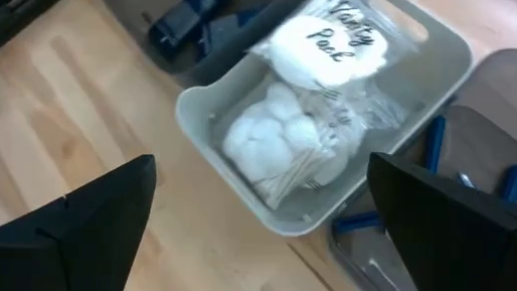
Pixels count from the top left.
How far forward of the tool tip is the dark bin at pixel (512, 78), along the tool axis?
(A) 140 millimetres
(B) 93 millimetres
A
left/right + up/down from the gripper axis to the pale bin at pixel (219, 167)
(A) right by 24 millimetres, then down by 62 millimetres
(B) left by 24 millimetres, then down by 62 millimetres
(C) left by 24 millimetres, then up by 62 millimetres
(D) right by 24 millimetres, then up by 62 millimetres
B
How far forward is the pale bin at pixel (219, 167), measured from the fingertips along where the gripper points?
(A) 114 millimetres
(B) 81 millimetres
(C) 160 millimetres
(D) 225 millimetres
A
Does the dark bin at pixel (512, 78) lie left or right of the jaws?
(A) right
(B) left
A
